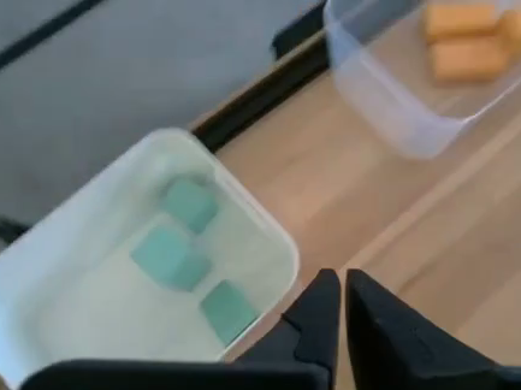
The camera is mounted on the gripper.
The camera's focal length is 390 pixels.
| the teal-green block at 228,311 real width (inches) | 1.2 |
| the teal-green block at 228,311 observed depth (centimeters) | 28.1 |
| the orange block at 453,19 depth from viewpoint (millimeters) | 360 |
